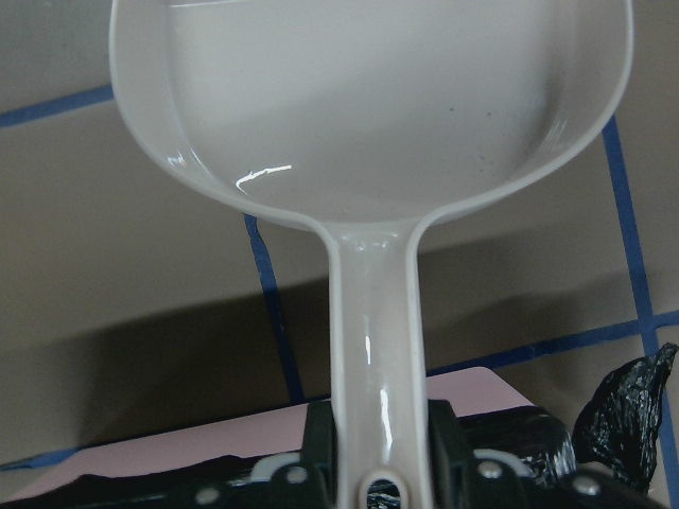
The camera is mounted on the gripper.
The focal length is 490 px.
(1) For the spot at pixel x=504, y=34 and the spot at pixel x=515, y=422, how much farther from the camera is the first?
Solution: approximately 62 millimeters
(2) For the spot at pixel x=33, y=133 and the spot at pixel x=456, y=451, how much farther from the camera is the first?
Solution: approximately 210 millimeters
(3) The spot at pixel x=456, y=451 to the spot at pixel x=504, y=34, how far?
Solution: approximately 199 millimeters
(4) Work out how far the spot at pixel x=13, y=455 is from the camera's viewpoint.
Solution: approximately 345 millimeters
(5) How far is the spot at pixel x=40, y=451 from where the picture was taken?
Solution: approximately 343 millimeters
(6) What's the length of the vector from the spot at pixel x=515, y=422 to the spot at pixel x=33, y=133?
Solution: approximately 337 millimeters
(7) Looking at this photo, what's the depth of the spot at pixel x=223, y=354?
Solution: approximately 327 millimeters
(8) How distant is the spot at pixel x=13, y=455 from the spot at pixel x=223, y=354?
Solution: approximately 171 millimeters
